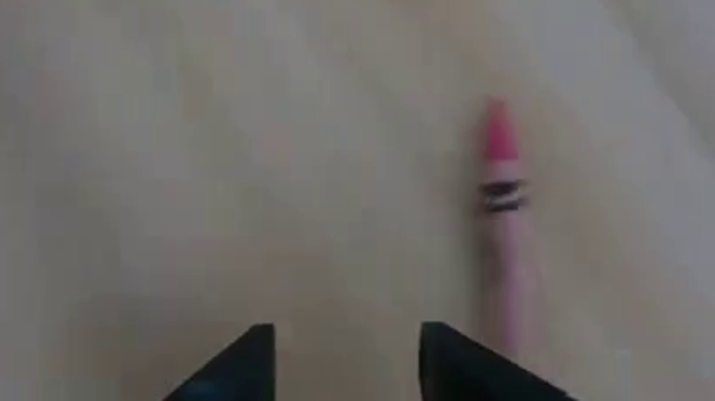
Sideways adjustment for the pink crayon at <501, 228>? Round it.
Roughly 3cm right for the pink crayon at <501, 228>.
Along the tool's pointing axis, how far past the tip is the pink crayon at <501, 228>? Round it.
About 2cm.
